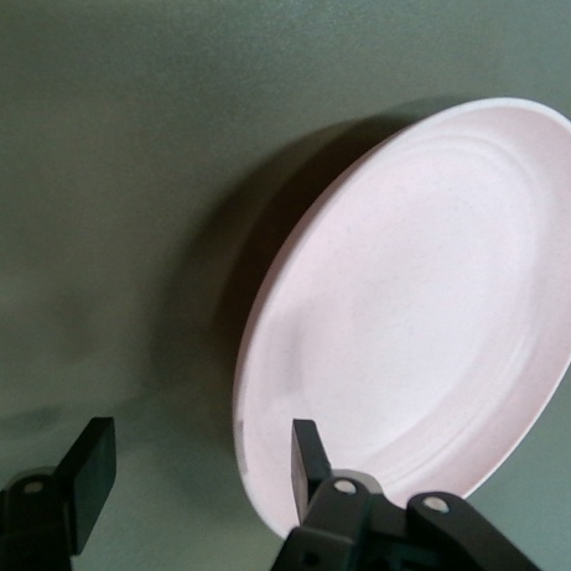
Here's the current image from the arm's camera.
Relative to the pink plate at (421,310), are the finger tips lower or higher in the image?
lower
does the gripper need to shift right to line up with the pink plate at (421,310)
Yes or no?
yes
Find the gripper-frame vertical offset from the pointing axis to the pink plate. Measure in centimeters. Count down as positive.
-4.3
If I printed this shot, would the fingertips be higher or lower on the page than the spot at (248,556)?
higher
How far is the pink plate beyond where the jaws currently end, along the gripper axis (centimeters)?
5.8
